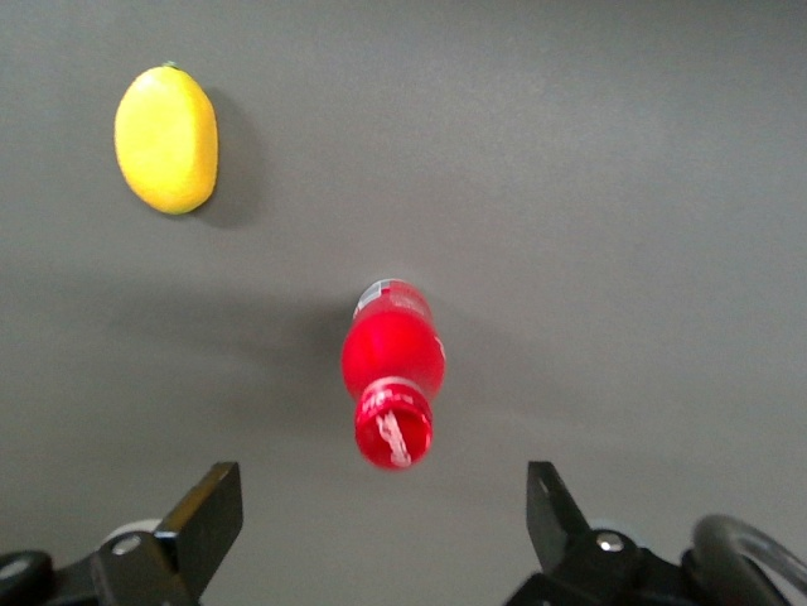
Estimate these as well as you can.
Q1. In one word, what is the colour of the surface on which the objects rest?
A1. Grey

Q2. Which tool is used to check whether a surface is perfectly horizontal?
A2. A spirit level

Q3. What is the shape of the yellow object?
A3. Oval

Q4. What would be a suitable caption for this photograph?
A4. Gripper approaching a bottle and a fruit

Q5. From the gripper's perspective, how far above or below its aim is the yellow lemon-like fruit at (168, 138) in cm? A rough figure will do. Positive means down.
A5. -13

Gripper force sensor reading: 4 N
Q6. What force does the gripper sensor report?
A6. 4 N

